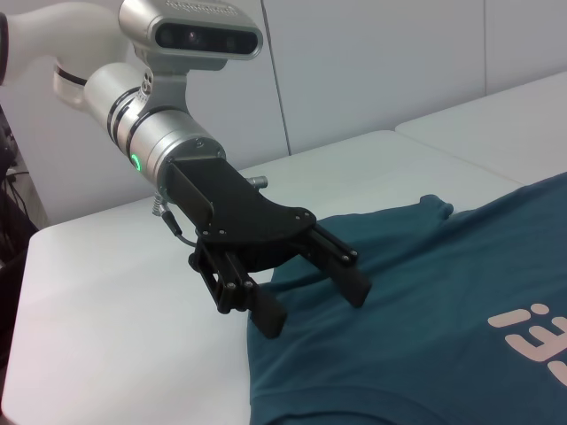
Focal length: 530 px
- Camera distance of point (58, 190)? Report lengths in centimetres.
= 83.7
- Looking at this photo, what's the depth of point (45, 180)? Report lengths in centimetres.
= 82.5
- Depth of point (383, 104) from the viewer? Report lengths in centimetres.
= 95.1
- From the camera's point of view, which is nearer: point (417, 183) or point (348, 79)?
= point (417, 183)
